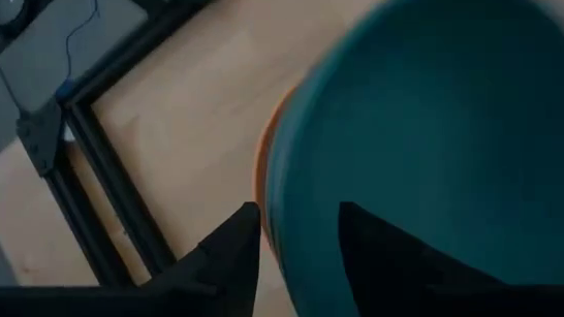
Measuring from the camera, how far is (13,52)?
1.32m

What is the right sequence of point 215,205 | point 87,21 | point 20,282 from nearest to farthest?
point 215,205 → point 20,282 → point 87,21

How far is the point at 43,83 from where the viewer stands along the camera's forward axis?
4.223ft

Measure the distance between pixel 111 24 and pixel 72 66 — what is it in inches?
8.93

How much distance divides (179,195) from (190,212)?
0.02 m

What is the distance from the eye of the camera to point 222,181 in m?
0.32

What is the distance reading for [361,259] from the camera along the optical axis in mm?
87

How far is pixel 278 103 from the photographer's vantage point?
0.30m

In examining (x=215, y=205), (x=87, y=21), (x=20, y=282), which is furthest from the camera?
(x=87, y=21)

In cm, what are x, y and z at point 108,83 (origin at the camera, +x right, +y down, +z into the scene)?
(-17.9, -7.8, 33.9)

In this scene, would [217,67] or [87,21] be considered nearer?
[217,67]

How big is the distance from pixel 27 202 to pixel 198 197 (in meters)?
0.22

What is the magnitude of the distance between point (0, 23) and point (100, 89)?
146.2 centimetres

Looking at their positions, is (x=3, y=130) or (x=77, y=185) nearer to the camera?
(x=77, y=185)

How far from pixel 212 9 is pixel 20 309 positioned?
33.1 centimetres

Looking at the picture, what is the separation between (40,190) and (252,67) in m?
0.28

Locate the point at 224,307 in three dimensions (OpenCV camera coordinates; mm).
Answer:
(-10, 25, 56)

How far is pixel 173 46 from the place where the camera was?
33.1 cm

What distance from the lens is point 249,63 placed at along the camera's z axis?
312 millimetres

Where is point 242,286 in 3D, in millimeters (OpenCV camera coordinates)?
(-9, 28, 71)

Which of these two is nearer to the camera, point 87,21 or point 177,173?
point 177,173

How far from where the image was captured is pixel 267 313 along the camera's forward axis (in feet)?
1.00

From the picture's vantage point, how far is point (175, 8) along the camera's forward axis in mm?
312
